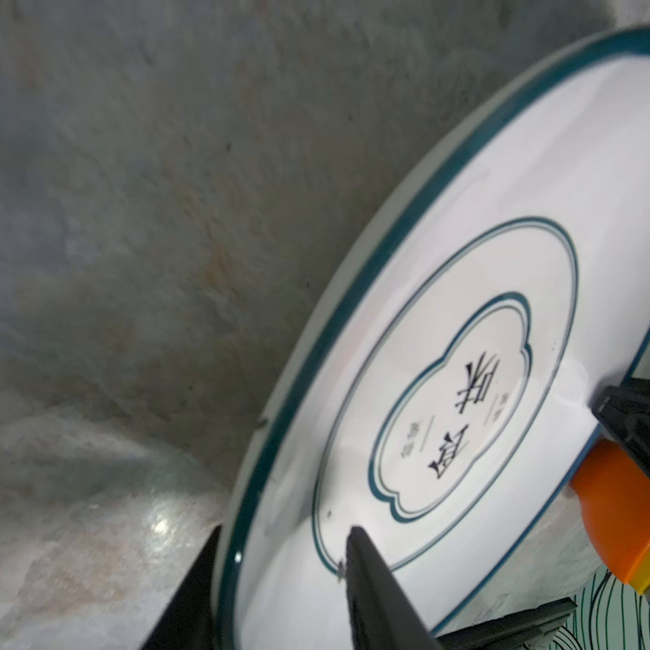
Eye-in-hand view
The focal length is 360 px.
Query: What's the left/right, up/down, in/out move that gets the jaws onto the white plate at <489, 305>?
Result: 6.3 cm to the right, then 4.5 cm up, then 4.1 cm forward
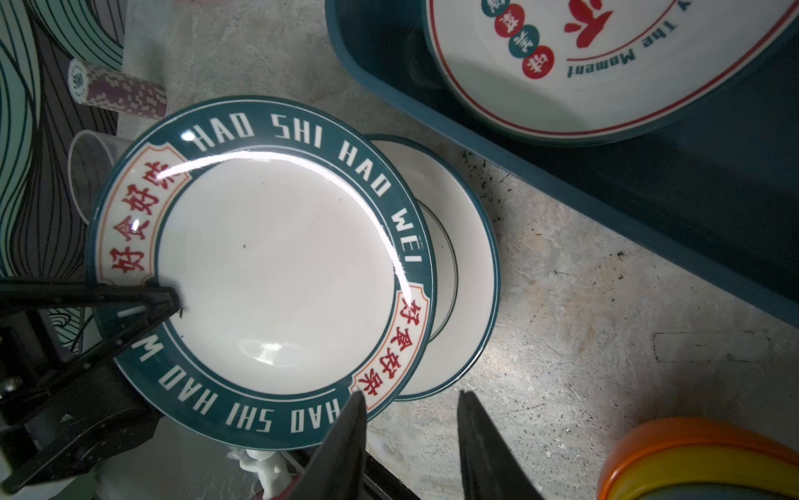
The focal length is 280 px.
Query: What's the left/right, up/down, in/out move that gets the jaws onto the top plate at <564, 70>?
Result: 9.5 cm to the right, then 10.0 cm up, then 13.4 cm forward
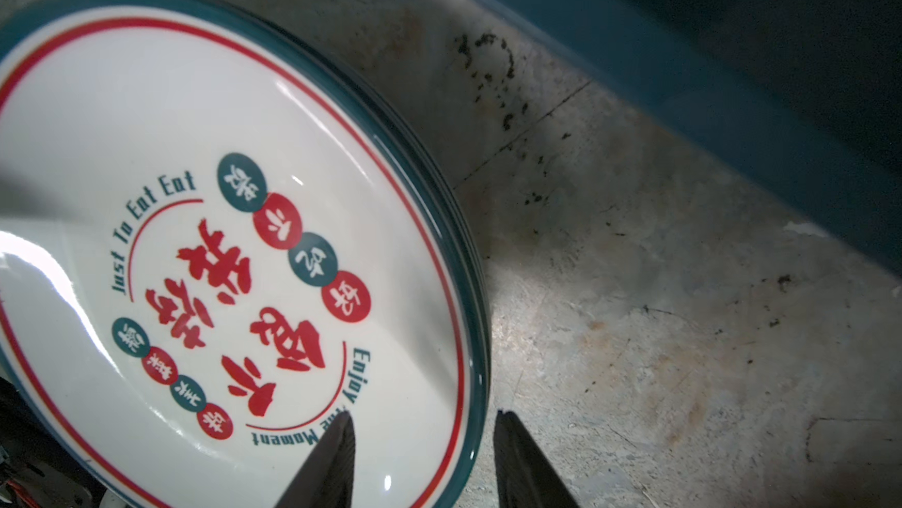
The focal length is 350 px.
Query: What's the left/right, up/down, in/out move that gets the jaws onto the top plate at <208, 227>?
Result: 7.5 cm to the left, then 3.3 cm up, then 5.0 cm forward
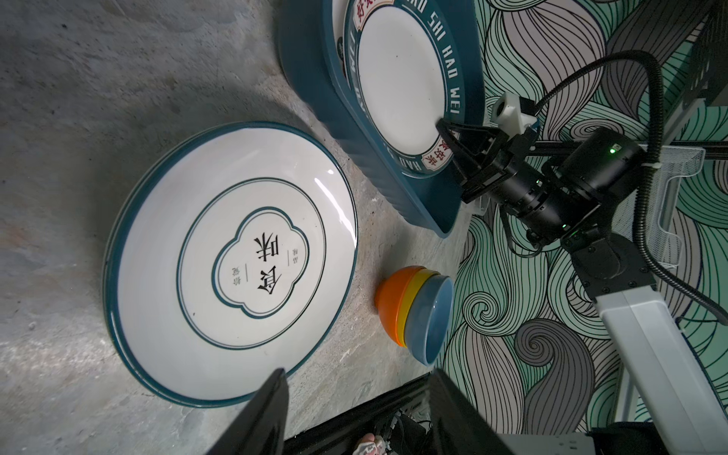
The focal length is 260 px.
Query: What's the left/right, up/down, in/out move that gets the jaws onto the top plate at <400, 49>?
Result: 5.3 cm to the right, then 13.3 cm up, then 28.7 cm forward
